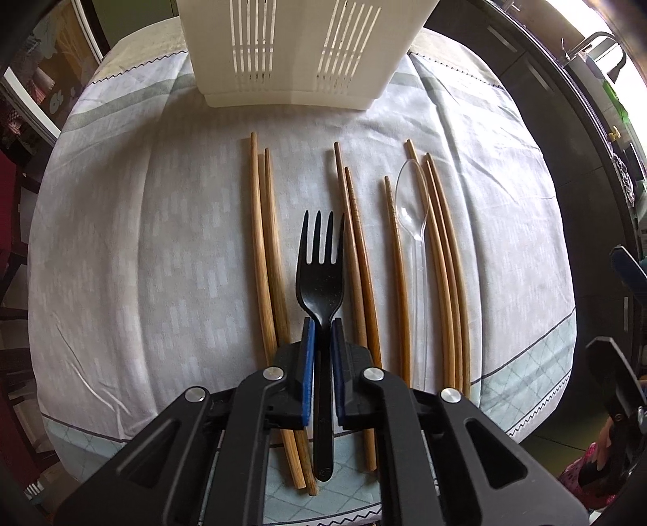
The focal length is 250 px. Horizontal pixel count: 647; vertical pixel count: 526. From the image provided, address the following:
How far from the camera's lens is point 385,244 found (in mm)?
155

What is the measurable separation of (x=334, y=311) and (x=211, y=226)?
0.285ft

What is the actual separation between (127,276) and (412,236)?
0.624ft

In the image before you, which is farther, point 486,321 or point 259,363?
point 486,321

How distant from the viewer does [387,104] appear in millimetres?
177

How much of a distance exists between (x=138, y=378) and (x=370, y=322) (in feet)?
0.50

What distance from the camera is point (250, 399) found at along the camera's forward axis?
0.215ft

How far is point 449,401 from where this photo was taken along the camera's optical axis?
5.9 centimetres

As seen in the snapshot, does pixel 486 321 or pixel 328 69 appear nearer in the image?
pixel 328 69

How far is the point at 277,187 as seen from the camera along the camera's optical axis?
14.9cm

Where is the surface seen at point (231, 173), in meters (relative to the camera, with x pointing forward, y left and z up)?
(0.145, 0.058, 0.059)

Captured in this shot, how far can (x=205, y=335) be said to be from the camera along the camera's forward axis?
0.13m

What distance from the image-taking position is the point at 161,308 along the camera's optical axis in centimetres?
12.5

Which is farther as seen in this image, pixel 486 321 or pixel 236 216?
pixel 486 321

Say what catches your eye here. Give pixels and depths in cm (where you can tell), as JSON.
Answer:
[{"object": "black plastic fork", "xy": [320, 278], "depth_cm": 12.9}, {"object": "white slotted utensil holder", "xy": [291, 53], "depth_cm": 10.7}, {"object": "clear plastic spoon", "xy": [412, 206]}]

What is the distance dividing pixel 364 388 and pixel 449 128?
0.751ft

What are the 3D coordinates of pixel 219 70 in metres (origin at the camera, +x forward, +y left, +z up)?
(0.113, 0.065, 0.124)

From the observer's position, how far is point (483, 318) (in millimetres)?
162
